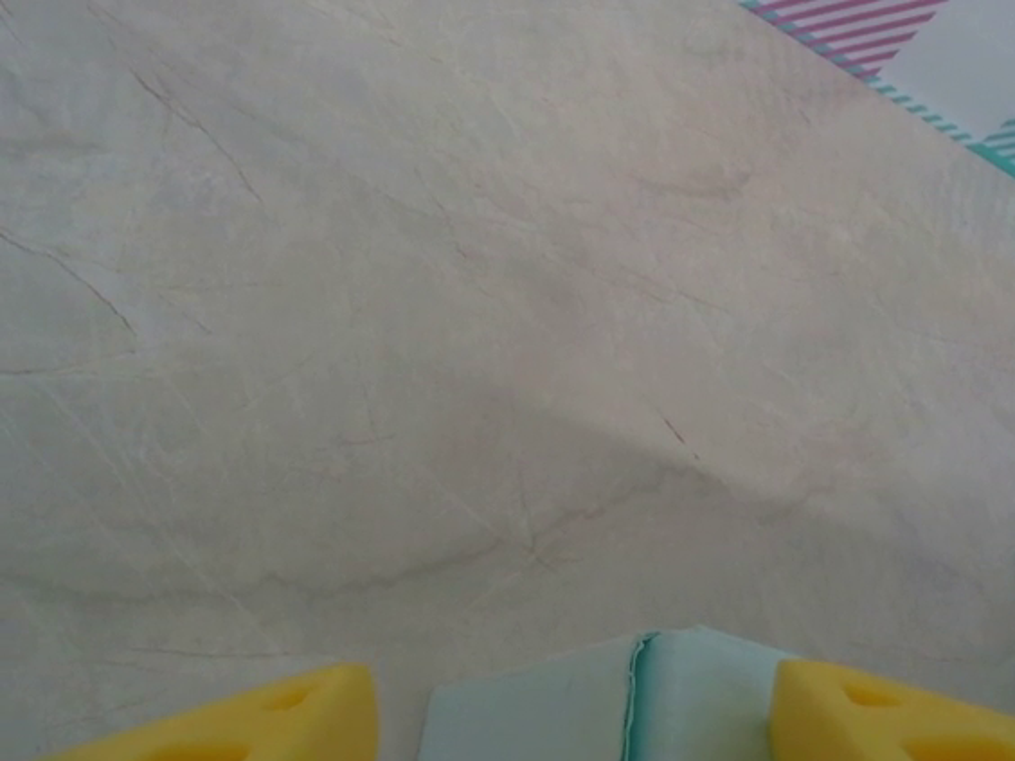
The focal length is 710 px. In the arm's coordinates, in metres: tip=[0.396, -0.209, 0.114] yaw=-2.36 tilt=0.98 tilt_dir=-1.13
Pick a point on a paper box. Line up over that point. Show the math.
Paper box: pixel (531, 758)
Going straight down, the gripper lands at: (391, 732)
Gap right in the picture ≈ 0.007 m
Gap up in the picture ≈ -0.007 m
Picture right, in the arm's axes = (cos(yaw), sin(yaw)) = (cos(-2.36), sin(-2.36)) = (-0.710, -0.704)
Picture up, in the arm's axes = (-sin(yaw), cos(yaw)) = (0.704, -0.710)
Move = gap right × picture right + gap up × picture up = 0.007 × (-0.710, -0.704) + (-0.007) × (0.704, -0.710) = (-0.010, 0.000) m
Target = tip + move = (0.396, -0.209) + (-0.010, 0.000) = (0.386, -0.209) m
Distance to move = √((-0.010)² + 0.000²) = 0.010 m
Lined up already (within 0.02 m)? 0.010 < 0.02, so yes
